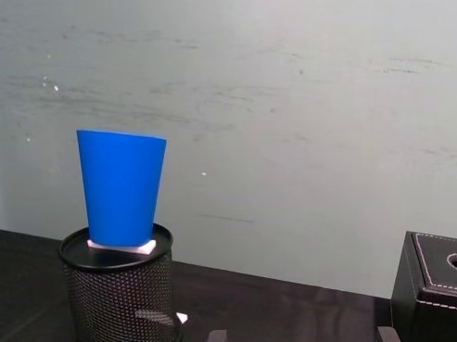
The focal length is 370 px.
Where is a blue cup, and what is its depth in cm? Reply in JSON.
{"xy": [121, 163], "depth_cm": 24.8}
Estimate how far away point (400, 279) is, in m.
0.371
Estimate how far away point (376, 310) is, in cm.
40.3
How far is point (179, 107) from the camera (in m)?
0.707
